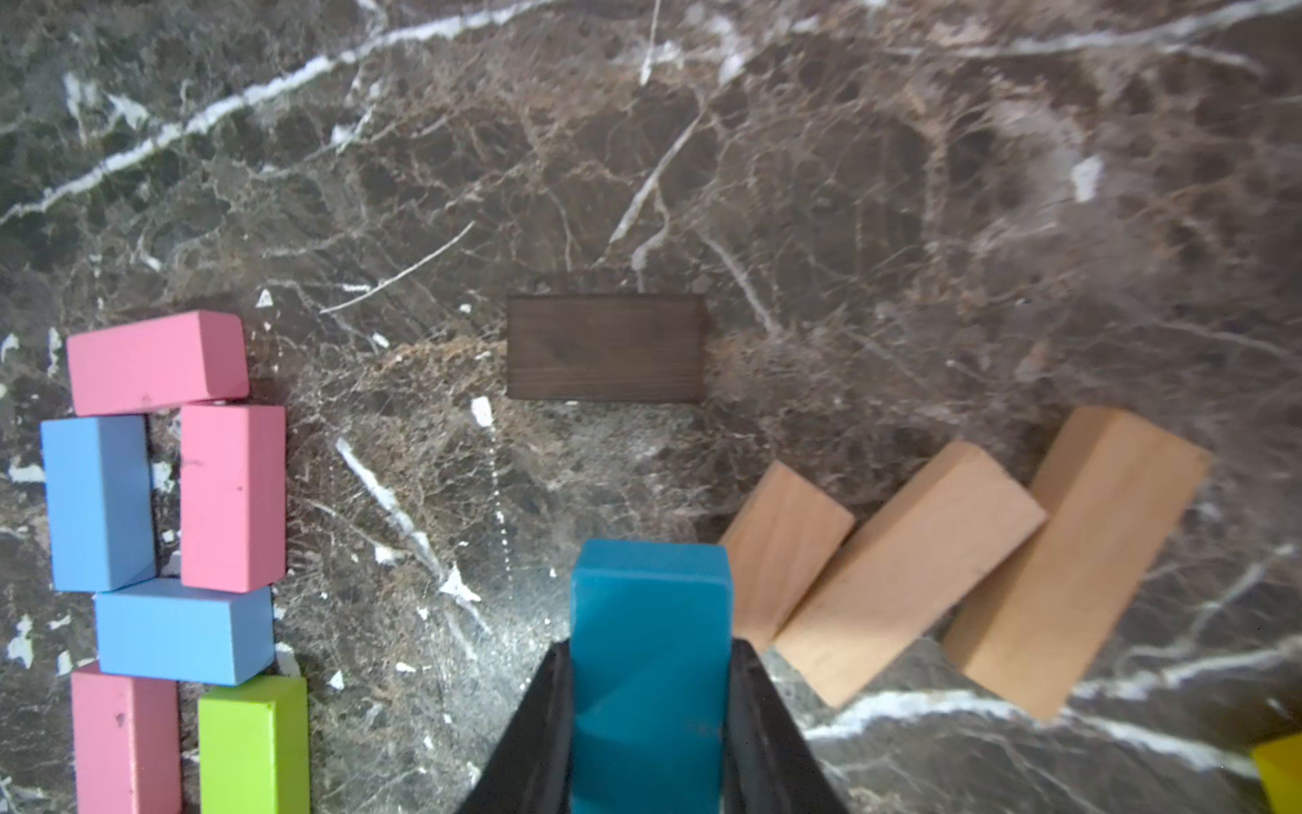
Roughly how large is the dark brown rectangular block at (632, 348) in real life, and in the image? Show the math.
Actual size ≈ 5.9 cm
Edge pixels: (507, 348), (702, 348)
Size in pixels = 702 − 507 = 195 px
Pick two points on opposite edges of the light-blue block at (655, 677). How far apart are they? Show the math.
Actual size ≈ 2.7 cm
Edge pixels: (574, 676), (727, 679)
Size in pixels = √((727 − 574)² + (679 − 676)²) = 153 px
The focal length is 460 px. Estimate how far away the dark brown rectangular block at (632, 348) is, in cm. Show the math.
Distance from the camera = focal length × actual size / size in pixels = 460 × 5.9 / 195 = 13.9 cm
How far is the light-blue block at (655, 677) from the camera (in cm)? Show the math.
Distance from the camera = focal length × actual size / size in pixels = 460 × 2.7 / 153 = 8.1 cm
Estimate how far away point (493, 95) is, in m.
0.15
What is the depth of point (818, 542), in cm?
12.6
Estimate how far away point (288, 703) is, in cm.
16.4
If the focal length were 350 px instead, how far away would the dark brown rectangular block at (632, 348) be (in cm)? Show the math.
Distance from the camera = focal length × actual size / size in pixels = 350 × 5.9 / 195 = 10.6 cm
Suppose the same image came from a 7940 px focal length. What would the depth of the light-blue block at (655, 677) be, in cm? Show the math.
Distance from the camera = focal length × actual size / size in pixels = 7940 × 2.7 / 153 = 140.1 cm
